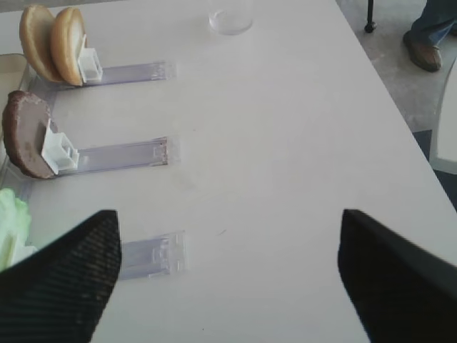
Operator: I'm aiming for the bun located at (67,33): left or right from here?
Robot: Left.
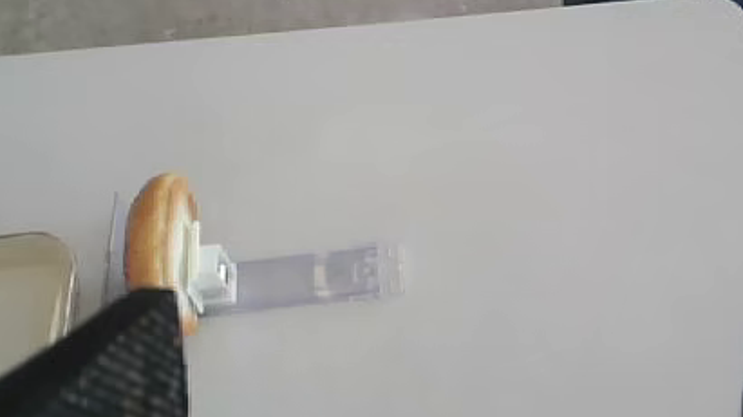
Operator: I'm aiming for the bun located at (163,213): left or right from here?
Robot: Left.
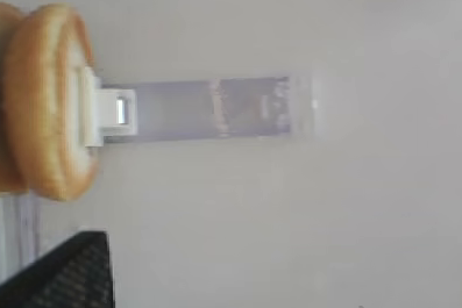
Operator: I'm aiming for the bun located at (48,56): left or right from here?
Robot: Left.
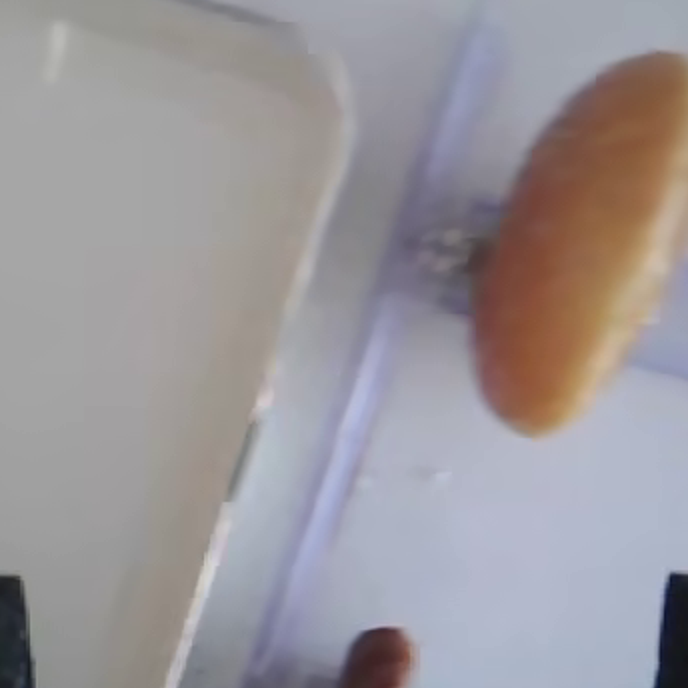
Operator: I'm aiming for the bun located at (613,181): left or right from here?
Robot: Right.
